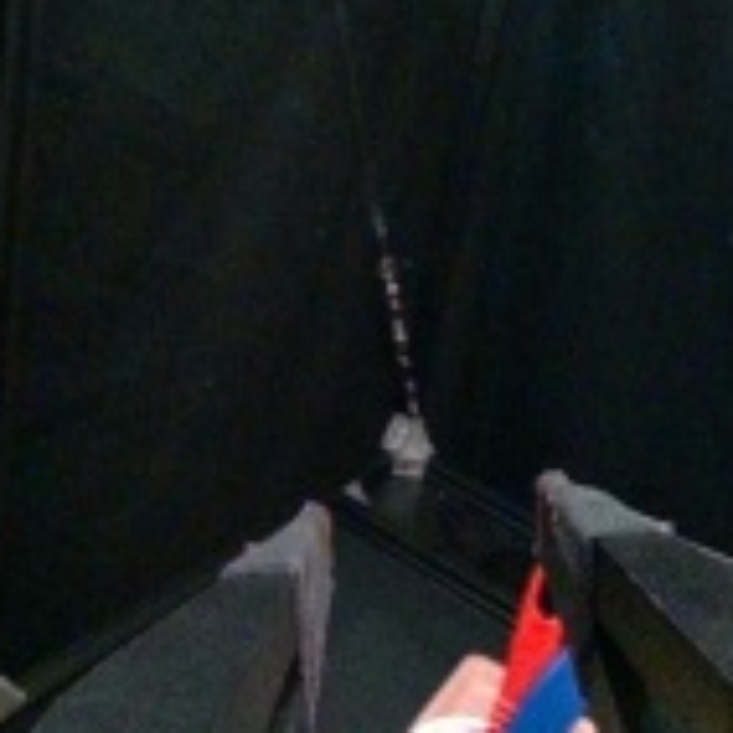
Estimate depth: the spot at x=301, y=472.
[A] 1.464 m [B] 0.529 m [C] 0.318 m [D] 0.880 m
D
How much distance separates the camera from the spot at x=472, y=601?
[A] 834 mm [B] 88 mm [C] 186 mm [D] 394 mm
A
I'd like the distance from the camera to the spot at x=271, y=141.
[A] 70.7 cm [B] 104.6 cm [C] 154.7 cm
A
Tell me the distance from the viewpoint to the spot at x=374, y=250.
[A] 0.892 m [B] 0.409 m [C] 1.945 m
A
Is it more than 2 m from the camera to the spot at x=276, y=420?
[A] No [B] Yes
A
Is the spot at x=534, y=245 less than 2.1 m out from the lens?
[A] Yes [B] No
A
